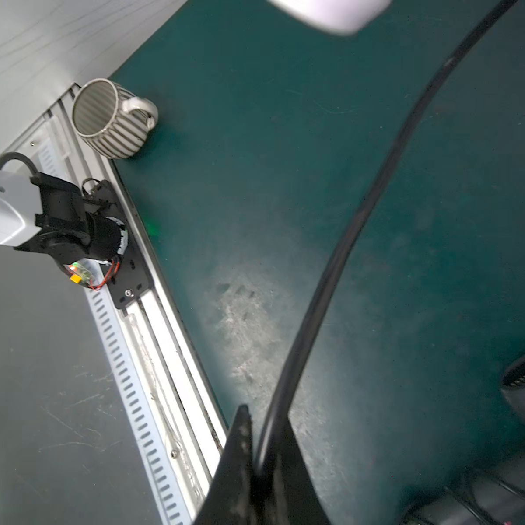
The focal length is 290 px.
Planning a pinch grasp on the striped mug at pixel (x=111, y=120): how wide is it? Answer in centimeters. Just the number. 12.3
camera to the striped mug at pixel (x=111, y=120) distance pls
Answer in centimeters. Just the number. 42.2
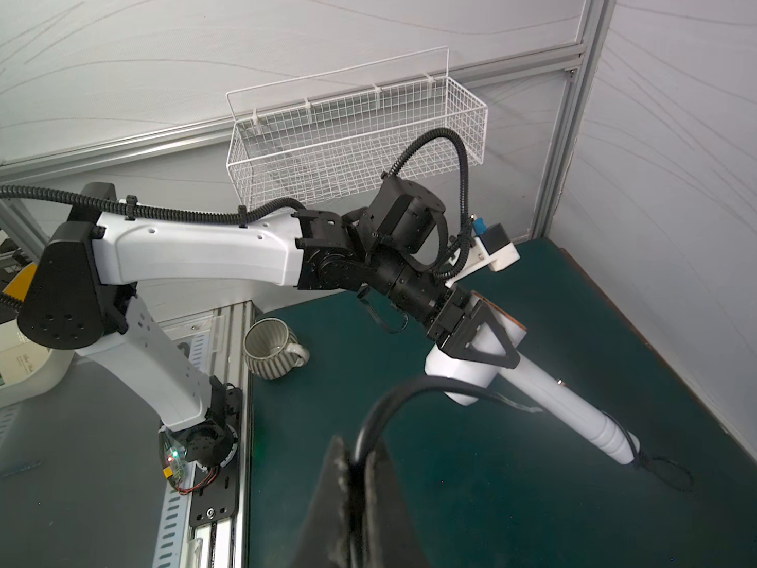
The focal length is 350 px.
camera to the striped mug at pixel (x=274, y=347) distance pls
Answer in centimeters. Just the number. 68.5
